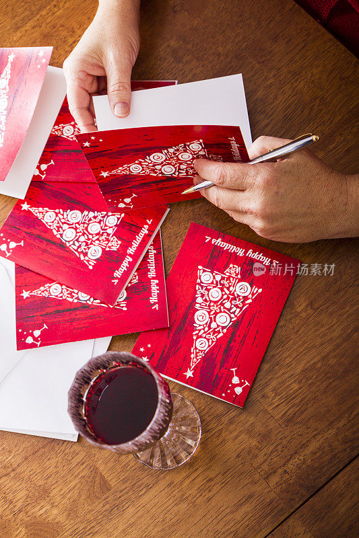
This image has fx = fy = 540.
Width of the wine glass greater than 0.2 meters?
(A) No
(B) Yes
A
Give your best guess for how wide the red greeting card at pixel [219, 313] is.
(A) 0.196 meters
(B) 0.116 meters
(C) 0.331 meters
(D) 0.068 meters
B
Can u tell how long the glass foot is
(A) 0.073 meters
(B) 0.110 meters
A
